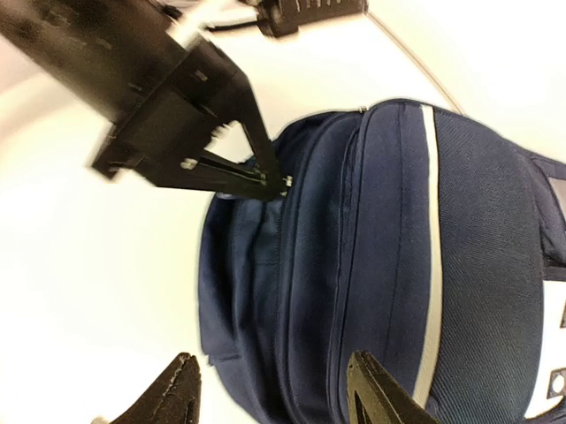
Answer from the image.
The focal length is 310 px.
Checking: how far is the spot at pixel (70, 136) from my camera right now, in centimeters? I'd say 29.6 centimetres.
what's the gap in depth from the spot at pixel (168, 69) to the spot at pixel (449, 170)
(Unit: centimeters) By about 8.1 centimetres.
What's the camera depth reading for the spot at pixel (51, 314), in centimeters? Approximately 22.4 centimetres.
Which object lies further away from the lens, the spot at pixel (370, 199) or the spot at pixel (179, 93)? I'd go with the spot at pixel (370, 199).
